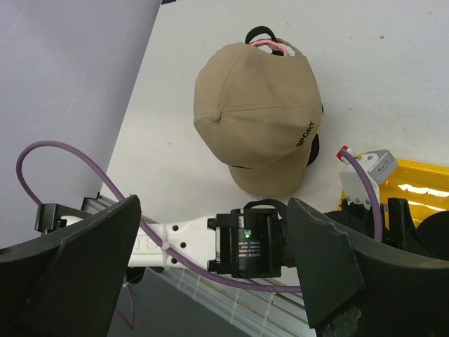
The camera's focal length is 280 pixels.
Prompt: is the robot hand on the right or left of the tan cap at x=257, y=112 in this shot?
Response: Left

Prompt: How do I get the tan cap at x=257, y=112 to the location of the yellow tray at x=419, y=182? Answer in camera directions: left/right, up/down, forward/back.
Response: 10 inches to the right, 4 inches down, 3 inches forward

